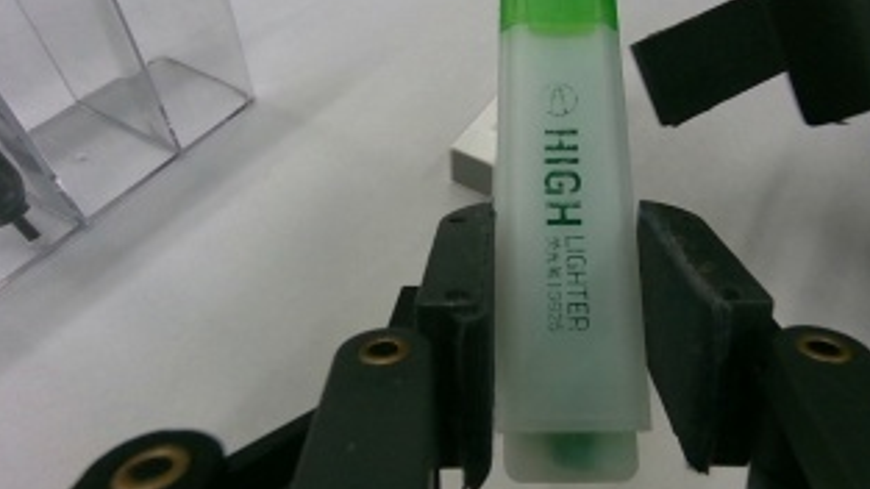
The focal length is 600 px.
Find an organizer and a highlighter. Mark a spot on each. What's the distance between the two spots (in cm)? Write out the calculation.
Organizer: at (90, 76), depth ≈ 18.3 cm
Highlighter: at (571, 373), depth ≈ 8.1 cm
Difference in the image plane ≈ 15.1 cm
Depth difference = 18.3 − 8.1 = 10.2 cm
Distance = √(difference in the image plane² + depth difference²) = √(15.1² + 10.2²) = 18.2 cm
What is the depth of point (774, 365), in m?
0.07
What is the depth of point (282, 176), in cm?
22.7
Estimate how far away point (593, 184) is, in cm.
8.8
